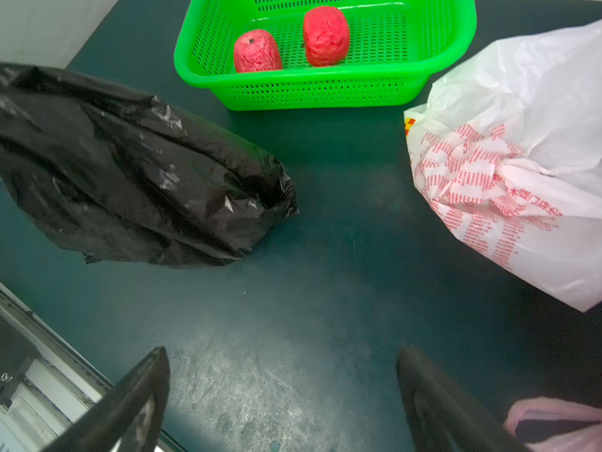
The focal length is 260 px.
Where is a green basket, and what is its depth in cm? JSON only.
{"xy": [412, 28], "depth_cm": 41.4}
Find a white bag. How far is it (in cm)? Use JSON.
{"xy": [525, 133], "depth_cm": 26.1}
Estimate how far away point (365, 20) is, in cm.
44.6
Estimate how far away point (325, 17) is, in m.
0.368
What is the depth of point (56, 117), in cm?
16.9
